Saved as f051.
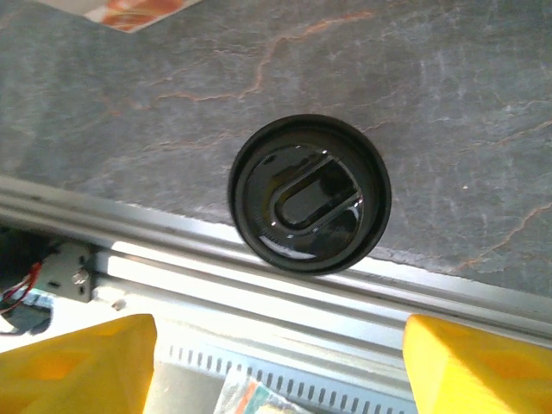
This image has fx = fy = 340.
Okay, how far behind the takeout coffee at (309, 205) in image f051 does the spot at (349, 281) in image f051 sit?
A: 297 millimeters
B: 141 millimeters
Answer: B
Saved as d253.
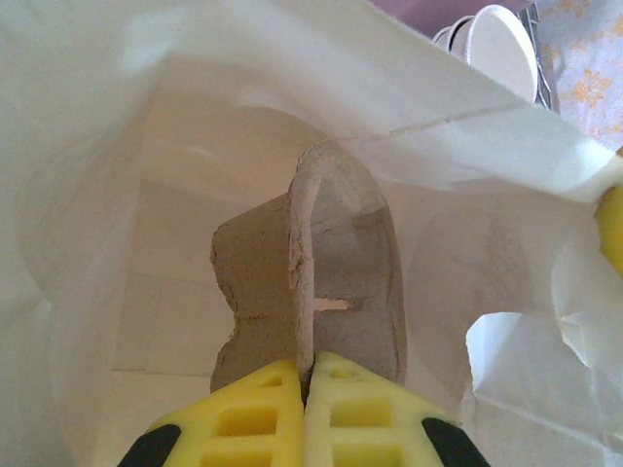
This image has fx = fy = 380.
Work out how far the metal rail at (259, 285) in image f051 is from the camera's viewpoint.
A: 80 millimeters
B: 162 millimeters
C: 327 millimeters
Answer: C
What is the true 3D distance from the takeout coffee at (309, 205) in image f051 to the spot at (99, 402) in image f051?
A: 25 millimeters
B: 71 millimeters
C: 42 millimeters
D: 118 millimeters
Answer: D
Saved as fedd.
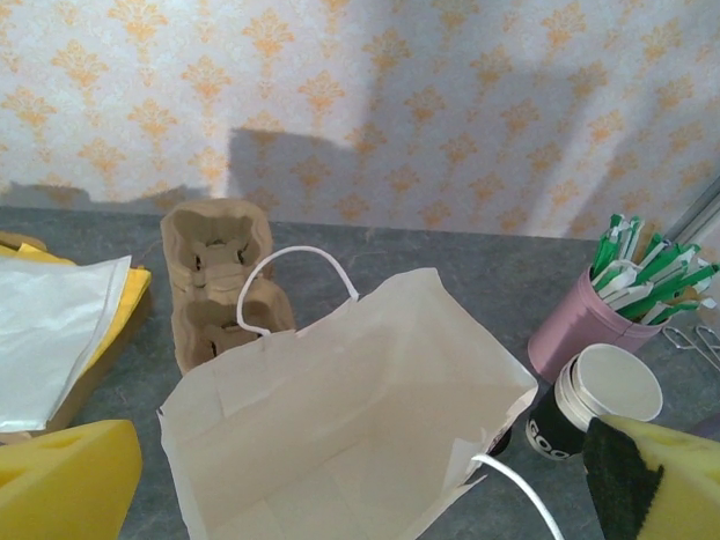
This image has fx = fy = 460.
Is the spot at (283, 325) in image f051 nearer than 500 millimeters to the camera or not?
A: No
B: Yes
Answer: B
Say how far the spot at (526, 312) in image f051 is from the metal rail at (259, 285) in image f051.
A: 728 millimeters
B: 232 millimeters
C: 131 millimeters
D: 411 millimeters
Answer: B
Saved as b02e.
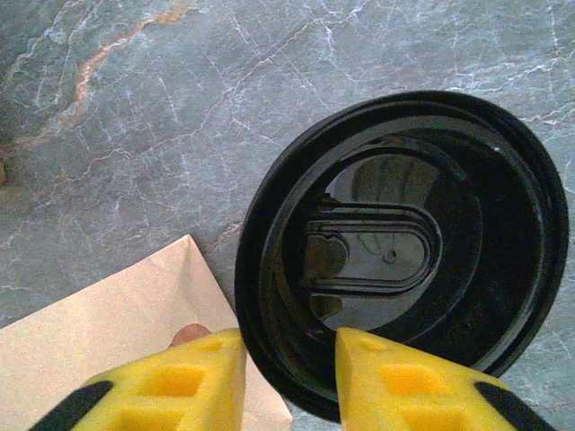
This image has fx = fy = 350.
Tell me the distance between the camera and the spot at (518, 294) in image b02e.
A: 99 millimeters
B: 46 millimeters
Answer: A
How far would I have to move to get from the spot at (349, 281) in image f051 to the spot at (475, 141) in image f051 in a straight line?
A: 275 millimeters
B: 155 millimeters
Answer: B
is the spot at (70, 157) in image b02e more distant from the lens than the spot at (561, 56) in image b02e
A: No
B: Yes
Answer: B
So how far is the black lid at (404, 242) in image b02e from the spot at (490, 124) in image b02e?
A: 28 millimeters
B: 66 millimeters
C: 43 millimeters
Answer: C
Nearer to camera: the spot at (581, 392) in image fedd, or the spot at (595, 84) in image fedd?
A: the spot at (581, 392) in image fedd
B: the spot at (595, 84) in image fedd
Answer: A
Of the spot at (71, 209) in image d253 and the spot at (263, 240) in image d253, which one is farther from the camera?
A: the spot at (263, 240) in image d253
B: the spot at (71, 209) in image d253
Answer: B
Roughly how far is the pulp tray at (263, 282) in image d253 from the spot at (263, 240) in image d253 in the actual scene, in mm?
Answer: 13 millimeters.
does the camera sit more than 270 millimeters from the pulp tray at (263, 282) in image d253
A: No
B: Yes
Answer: A
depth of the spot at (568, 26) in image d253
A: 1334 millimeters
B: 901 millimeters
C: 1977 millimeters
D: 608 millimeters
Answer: D
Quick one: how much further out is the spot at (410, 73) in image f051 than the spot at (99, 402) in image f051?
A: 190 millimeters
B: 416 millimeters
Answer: A
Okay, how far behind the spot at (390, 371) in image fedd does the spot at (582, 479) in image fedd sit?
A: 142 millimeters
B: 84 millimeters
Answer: A
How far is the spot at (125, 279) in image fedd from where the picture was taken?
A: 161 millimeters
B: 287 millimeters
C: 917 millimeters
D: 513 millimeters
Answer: D
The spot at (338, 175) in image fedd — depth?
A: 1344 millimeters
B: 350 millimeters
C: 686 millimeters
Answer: C
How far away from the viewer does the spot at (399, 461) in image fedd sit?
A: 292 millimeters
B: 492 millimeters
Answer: B
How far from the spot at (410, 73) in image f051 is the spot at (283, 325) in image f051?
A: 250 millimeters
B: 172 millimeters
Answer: A
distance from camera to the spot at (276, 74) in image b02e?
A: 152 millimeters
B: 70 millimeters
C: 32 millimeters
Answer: A
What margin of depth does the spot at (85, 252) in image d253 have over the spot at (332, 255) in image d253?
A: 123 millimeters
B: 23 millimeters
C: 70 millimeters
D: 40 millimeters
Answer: A
